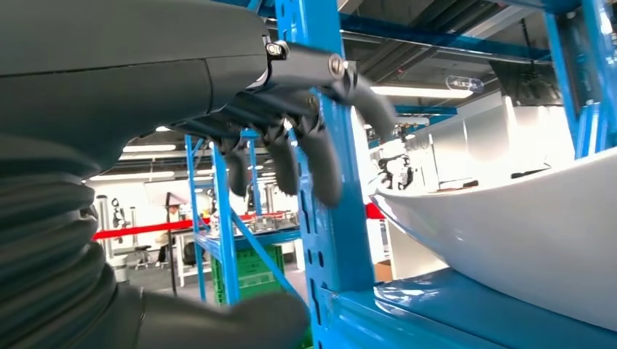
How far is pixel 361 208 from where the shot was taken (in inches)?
7.18

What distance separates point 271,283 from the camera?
1.28m
